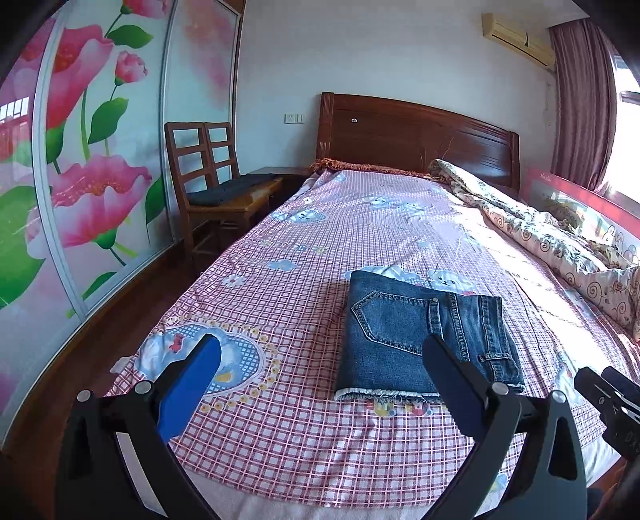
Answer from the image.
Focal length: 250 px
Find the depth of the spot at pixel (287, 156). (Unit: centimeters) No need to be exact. around 186 cm
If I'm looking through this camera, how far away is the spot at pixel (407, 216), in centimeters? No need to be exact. around 85 cm
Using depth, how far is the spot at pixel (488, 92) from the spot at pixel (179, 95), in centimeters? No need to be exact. around 232 cm
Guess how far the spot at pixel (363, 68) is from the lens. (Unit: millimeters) around 1417 mm
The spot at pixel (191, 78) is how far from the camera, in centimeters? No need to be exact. around 106 cm
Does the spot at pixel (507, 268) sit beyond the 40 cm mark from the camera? yes
